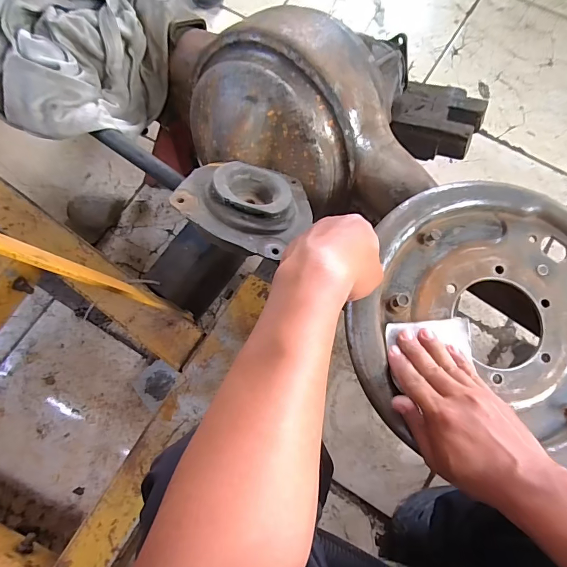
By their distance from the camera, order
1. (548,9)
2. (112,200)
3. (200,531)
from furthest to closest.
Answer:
(548,9) → (112,200) → (200,531)

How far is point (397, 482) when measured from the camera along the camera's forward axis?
65.1 centimetres

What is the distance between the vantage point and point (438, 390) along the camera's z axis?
32.3 centimetres

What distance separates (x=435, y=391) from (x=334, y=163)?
274 mm

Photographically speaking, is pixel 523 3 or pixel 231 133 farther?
pixel 523 3

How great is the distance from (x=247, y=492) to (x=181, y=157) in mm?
671

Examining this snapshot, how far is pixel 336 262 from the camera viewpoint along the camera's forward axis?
0.262m

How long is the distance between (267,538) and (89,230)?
78.9 centimetres

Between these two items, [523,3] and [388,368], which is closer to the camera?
[388,368]

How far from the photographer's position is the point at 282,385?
21.8cm

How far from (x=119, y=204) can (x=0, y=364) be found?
0.390 meters

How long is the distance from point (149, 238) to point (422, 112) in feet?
1.847

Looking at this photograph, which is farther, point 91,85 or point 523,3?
point 523,3

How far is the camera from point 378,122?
0.458m

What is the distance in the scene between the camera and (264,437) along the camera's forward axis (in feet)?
0.657

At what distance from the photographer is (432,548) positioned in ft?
1.736

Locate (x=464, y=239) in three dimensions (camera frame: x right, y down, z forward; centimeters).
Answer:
(19.1, -4.3, 41.5)

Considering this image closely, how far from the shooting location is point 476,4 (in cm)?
101.0

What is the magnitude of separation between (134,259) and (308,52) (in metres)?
0.548

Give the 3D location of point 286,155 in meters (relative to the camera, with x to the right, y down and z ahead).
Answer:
(0.004, -0.140, 0.451)

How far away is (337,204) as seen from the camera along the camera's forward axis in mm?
486

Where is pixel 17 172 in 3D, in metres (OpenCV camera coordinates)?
(-0.559, -0.226, 0.838)

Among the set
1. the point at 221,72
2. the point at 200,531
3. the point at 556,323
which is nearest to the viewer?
the point at 200,531
